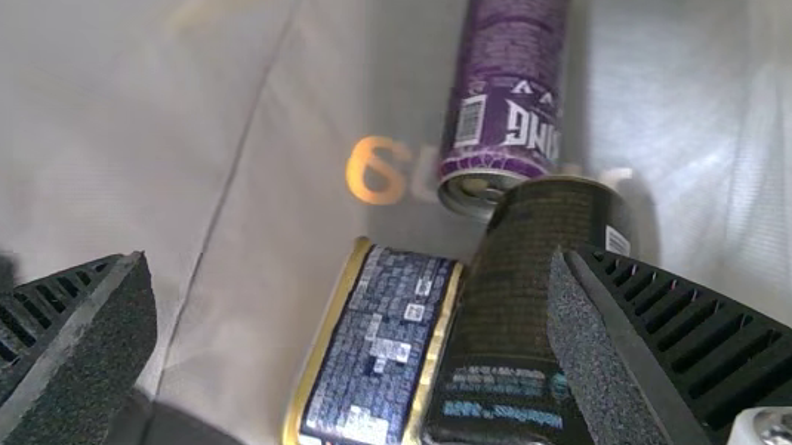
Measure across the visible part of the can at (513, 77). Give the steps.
Actual size ≈ 5.0 cm
Edges: (456, 67), (561, 86)
Size in the image = √((561 − 456)² + (86 − 67)²) = 107 px
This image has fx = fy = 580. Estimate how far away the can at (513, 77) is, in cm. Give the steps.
Distance from the camera = focal length × actual size ÷ size in the image = 580 × 5.0 ÷ 107 = 27.1 cm
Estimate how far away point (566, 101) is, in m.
0.320
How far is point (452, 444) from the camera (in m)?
0.200
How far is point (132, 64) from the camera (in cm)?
38.2
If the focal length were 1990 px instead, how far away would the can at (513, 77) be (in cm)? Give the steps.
Distance from the camera = focal length × actual size ÷ size in the image = 1990 × 5.0 ÷ 107 = 93.0 cm
